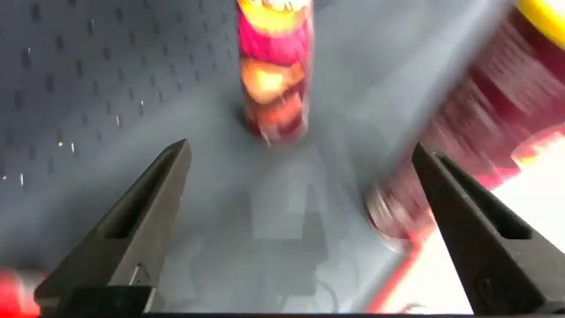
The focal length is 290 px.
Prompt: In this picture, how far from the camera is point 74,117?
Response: Roughly 10.6 in.

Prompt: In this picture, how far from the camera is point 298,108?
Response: Roughly 10.8 in.

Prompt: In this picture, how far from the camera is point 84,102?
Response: Roughly 10.5 in.

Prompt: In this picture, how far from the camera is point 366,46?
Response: Roughly 14.7 in.

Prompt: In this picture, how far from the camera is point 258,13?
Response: Roughly 7.8 in.

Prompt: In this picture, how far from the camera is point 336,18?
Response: Roughly 15.9 in.

